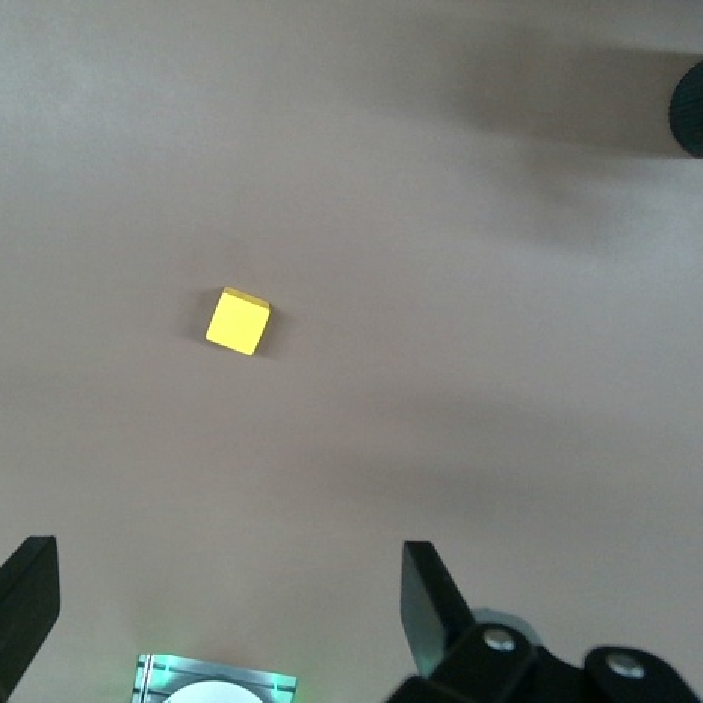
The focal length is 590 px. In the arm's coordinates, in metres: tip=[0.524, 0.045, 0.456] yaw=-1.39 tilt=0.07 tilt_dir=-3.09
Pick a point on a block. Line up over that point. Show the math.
Block: pixel (238, 321)
Going straight down, the gripper lands at: (262, 326)
Error right in the picture ≈ -0.024 m
Error up in the picture ≈ 0.004 m
Picture right, in the arm's axes = (cos(yaw), sin(yaw)) = (cos(-1.39), sin(-1.39)) = (0.180, -0.984)
Picture up, in the arm's axes = (-sin(yaw), cos(yaw)) = (0.984, 0.180)
Move = error right * picture right + error up * picture up = -0.024 * (0.180, -0.984) + 0.004 * (0.984, 0.180) = (0.000, 0.024) m
Goal = tip + move = (0.524, 0.045) + (0.000, 0.024) = (0.524, 0.069) m
Distance to move = sqrt(0.000^2 + 0.024^2) = 0.024 m
Lined up before the move (within 0.02 m)? 0.024 >= 0.02, so no
